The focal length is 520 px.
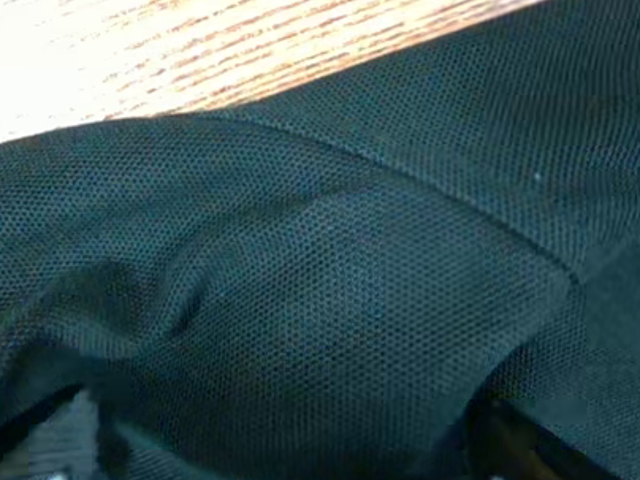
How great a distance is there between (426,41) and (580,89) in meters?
0.026

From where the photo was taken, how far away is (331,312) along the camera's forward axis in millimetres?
84

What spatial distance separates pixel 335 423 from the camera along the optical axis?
0.089 metres

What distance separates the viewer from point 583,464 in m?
0.068

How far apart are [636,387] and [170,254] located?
9.3 centimetres

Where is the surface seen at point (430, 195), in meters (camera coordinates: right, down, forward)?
(0.018, -0.007, 0.085)

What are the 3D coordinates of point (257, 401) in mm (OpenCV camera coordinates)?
(-11, 28, 89)

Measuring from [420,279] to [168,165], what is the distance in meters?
0.047

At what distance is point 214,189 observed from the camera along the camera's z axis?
0.089m

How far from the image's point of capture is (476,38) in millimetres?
89

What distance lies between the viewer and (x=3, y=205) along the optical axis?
0.273 feet

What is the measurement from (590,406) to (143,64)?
0.360 feet

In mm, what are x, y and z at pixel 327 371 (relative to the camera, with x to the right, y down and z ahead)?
(1, 22, 85)

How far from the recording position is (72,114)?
0.320 feet

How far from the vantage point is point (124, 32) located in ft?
0.315

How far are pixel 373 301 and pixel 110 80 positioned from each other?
0.216 ft

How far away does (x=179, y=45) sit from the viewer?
97 mm

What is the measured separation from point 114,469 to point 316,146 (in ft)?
0.232
